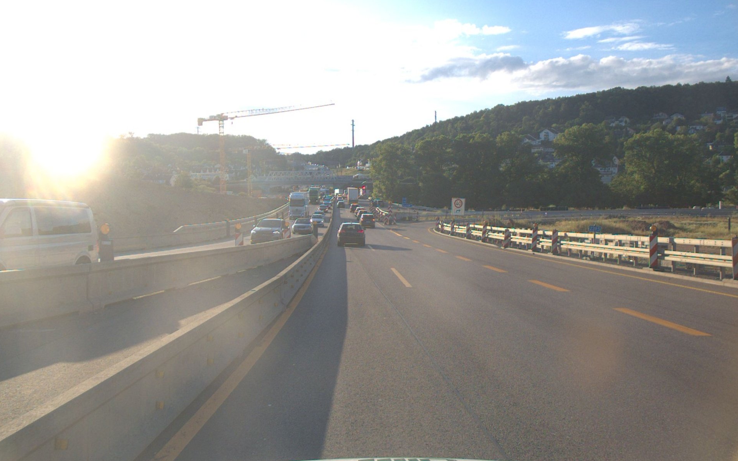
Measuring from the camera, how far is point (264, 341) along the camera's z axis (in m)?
8.36

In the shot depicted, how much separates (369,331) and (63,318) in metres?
5.11

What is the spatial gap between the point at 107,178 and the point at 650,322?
53.2 metres

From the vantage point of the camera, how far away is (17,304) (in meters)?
9.29

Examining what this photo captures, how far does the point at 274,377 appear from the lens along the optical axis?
6417 mm

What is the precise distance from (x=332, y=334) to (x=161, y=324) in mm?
2818

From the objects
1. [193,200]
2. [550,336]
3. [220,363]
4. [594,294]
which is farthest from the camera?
[193,200]

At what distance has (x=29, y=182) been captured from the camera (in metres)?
37.2

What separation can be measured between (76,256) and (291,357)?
9.36 m

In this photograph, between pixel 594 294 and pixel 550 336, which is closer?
pixel 550 336

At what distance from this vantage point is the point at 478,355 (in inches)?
297

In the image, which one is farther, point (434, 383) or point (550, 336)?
point (550, 336)

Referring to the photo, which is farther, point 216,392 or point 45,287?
point 45,287

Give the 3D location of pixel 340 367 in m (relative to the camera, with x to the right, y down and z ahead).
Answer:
(-0.31, 1.43, 6.82)

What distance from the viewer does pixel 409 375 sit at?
6507 mm

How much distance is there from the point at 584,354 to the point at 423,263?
16.7 m

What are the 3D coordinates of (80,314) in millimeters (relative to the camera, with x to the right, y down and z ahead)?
(-4887, 1366, 10645)

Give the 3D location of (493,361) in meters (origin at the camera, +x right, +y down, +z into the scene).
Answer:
(1.44, 1.44, 7.21)

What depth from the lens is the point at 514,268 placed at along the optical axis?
22038 mm

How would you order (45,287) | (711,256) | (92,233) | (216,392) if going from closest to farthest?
(216,392) → (45,287) → (92,233) → (711,256)

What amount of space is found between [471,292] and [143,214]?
40355 millimetres

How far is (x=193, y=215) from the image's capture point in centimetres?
6828

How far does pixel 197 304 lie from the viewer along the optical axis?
481 inches
